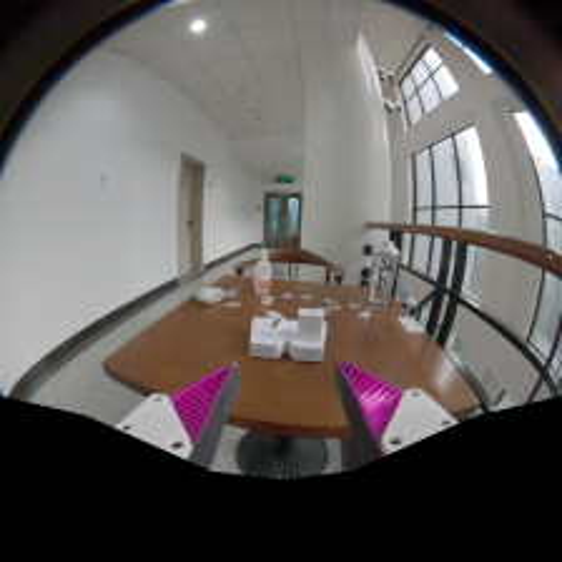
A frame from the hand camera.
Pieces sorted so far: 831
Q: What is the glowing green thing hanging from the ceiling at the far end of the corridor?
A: It looks like a lit green exit sign.
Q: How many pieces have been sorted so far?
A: 831 pieces.
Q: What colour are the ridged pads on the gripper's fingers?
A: Bright magenta pink.
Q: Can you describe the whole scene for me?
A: A gripper reaches toward a wooden table holding white boxes, a pump bottle, a clear container and some small scattered pieces. Behind it is a chair and a corridor with white walls leading to a door. On the right, a railing runs in front of tall windows.
Q: How far away from the viewer does the brown wooden table at pixel (x=201, y=357) sit in cm?
A: 37
Q: Which is nearer to us in this shot, the small bottle at pixel (x=262, y=277) or the point at (x=460, y=337)?
A: small bottle at pixel (x=262, y=277)
Q: Now determine: the point at (x=360, y=131) or the point at (x=176, y=124), which is farther from the camera?
A: point at (x=176, y=124)
